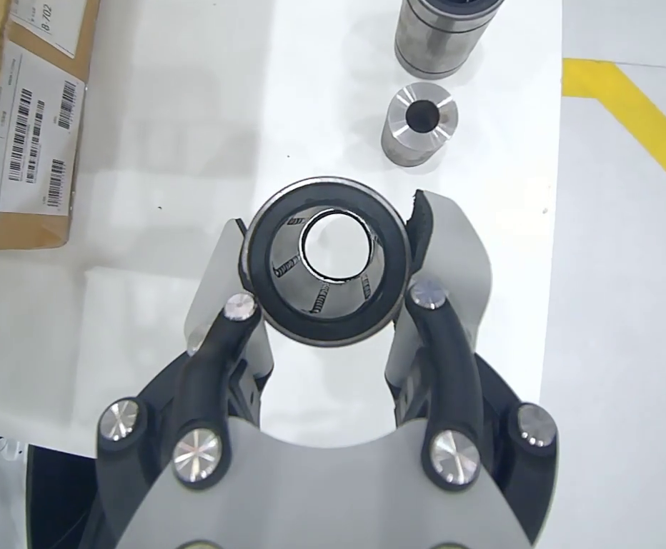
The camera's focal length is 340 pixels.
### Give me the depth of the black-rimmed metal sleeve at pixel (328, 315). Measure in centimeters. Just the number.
10.4

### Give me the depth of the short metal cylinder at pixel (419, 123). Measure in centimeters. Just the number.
17.4

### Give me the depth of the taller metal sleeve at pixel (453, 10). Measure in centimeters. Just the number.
14.0

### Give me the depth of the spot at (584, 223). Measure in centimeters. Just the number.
75.5

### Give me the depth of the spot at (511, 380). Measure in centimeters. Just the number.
22.9

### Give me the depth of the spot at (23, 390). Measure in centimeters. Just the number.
26.5

